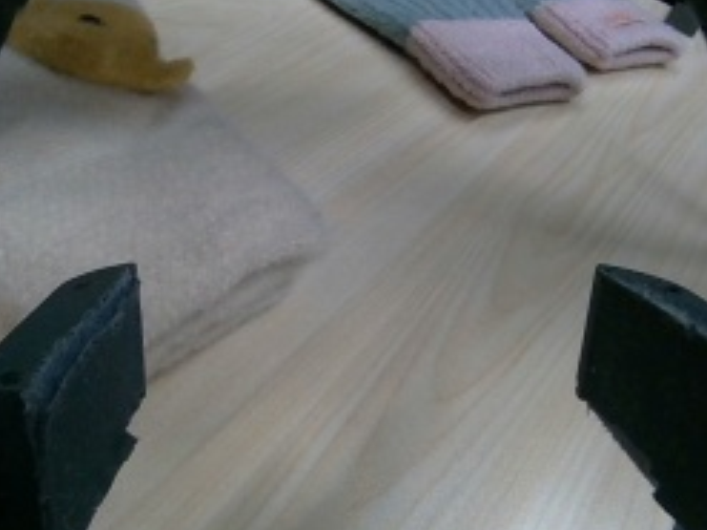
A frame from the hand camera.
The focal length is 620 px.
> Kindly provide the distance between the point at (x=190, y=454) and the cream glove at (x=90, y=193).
0.074m
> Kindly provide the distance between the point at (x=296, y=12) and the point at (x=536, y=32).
0.119m
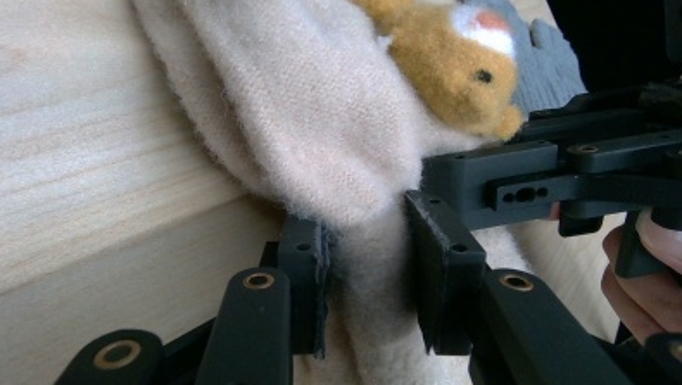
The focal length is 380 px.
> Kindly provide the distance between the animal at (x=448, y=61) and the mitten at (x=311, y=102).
0.052m
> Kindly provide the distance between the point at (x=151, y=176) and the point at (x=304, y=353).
0.058m
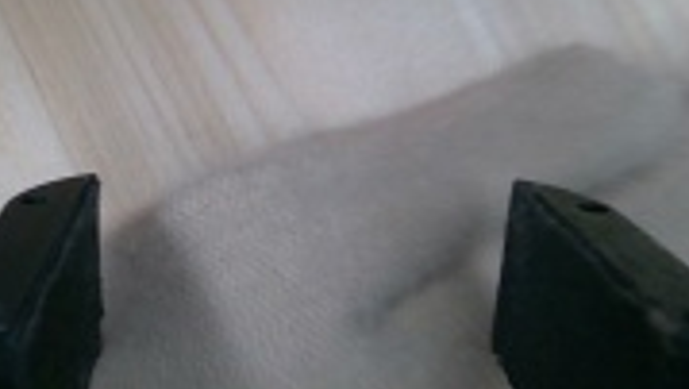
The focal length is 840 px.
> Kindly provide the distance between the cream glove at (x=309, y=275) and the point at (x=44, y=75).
0.062m
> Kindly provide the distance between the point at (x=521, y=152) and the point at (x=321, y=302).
0.042m
